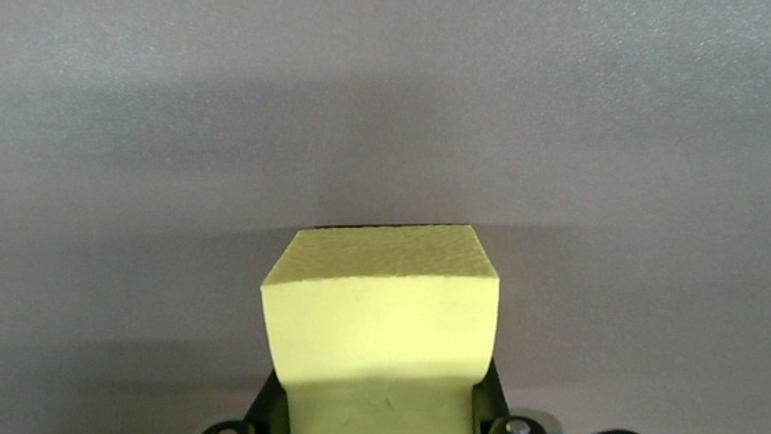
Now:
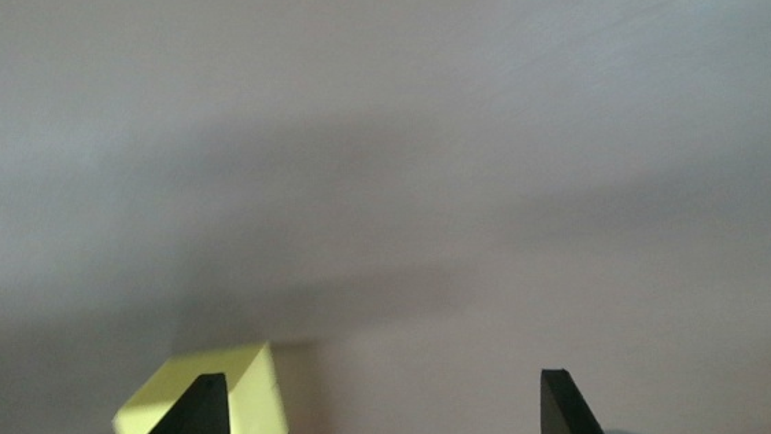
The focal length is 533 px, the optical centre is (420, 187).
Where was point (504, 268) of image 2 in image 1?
out of view
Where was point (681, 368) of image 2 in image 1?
out of view
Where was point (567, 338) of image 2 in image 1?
out of view
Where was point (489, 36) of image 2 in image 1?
out of view
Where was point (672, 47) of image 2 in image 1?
out of view
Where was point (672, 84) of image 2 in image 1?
out of view
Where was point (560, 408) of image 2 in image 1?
on the gripper
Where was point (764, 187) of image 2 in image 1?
out of view
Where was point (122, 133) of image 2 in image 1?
out of view
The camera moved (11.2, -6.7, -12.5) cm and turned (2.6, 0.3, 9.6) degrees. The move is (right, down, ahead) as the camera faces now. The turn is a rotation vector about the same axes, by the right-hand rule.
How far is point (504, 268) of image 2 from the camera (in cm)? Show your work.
Same point in image 1: out of view, so can't triangulate
Depth ≈ 30.8 cm
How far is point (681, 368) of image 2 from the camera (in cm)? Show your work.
Same point in image 1: out of view, so can't triangulate
Depth ≈ 31.7 cm
